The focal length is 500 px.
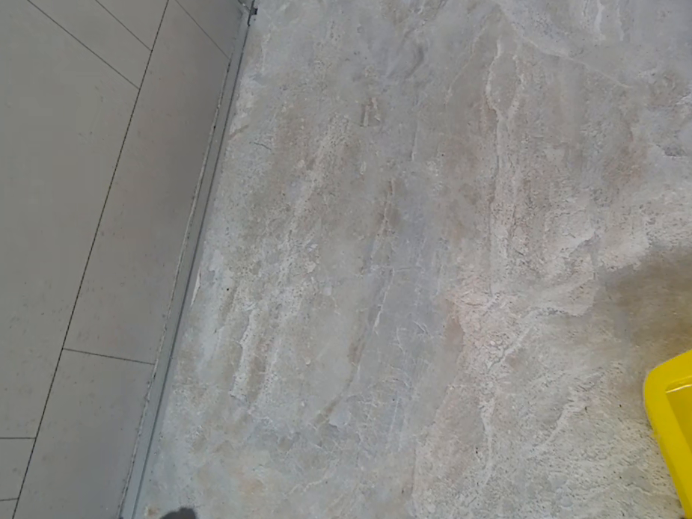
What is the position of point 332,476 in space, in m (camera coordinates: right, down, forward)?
(-0.005, 0.135, 0.349)

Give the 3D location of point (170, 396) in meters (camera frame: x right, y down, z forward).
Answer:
(-0.125, 0.095, 0.414)

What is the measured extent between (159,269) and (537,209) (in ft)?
1.080

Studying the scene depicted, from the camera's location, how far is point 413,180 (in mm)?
383

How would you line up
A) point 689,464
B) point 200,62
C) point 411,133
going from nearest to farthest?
point 689,464, point 411,133, point 200,62

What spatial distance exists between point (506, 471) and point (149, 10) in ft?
1.467

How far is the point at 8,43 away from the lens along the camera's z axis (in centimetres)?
37.1

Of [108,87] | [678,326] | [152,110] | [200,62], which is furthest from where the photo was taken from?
[200,62]

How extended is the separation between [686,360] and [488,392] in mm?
127

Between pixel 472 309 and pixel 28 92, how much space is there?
0.330 m

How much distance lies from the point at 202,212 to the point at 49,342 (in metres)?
0.153

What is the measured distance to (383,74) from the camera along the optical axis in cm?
42.1

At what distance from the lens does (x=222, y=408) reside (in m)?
0.394

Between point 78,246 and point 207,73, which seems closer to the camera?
point 78,246

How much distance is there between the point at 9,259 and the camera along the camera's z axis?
0.379 metres

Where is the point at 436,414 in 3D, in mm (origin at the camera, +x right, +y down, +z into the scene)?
(62, 96, 331)

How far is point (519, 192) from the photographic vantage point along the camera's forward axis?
1.136 feet

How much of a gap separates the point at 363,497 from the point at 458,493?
63 millimetres

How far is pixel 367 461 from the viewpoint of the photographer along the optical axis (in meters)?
0.342

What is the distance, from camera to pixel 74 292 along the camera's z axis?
1.376ft

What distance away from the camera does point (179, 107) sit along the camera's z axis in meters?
0.495

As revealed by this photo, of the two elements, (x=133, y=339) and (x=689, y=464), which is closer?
(x=689, y=464)
